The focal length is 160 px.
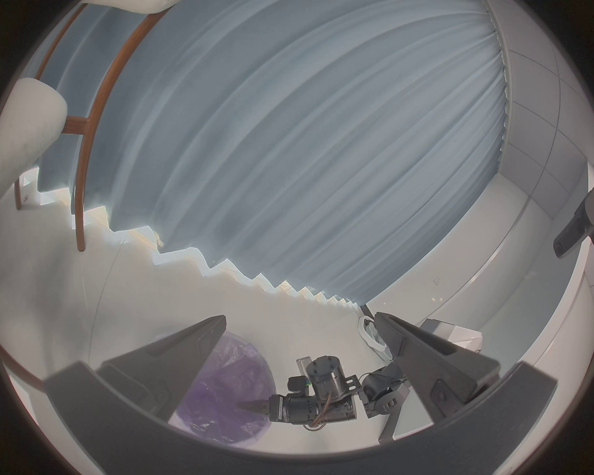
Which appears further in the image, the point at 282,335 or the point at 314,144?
the point at 282,335

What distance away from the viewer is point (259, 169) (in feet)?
1.56

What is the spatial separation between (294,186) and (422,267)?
74.04 inches

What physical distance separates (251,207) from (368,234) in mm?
662

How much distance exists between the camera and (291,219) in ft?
2.09

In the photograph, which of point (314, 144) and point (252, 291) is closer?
point (314, 144)

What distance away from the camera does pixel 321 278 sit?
101.8 centimetres

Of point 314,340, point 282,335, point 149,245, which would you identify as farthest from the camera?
point 314,340

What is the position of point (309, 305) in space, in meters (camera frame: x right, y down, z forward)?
(0.093, 0.483, 1.089)

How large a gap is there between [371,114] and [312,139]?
0.790ft

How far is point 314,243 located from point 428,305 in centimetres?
170.0

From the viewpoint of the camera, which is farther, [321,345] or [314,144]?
[321,345]

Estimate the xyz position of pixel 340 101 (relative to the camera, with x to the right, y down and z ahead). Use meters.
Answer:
(0.134, -0.420, 0.392)

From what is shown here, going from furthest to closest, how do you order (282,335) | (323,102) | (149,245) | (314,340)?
(314,340), (282,335), (149,245), (323,102)

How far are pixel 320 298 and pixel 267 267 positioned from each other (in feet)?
2.31

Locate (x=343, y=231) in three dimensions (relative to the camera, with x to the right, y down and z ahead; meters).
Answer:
(0.227, -0.035, 0.765)

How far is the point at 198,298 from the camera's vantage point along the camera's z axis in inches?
21.50

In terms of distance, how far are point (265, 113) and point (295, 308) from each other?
0.98m

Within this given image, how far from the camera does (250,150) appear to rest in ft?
1.40

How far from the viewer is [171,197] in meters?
0.41

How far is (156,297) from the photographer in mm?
405

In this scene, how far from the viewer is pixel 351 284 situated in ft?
4.11

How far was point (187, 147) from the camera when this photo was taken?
35.9 cm
